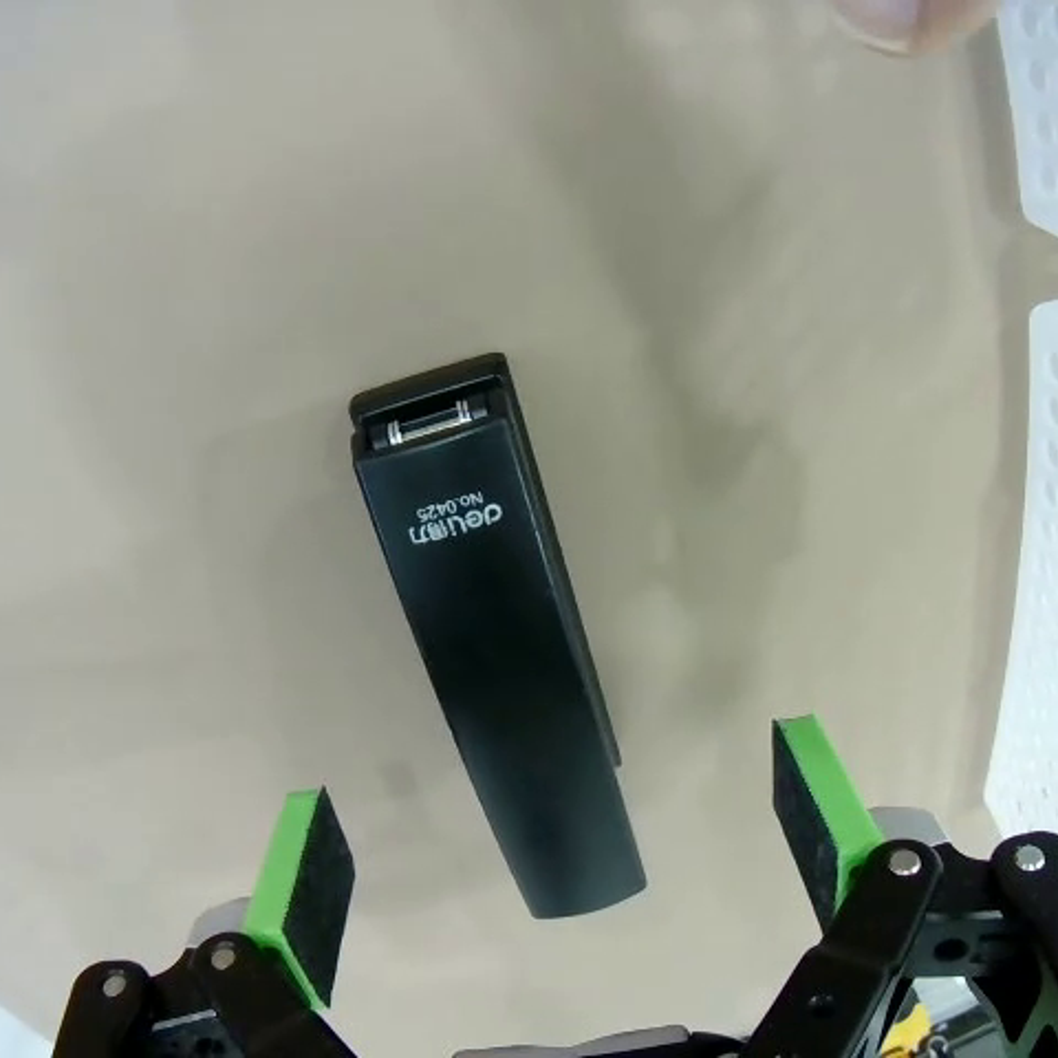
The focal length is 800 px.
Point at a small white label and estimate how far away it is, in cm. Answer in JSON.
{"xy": [457, 516], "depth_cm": 13.3}
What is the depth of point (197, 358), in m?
0.148
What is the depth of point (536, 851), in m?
0.158
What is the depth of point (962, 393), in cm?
17.4
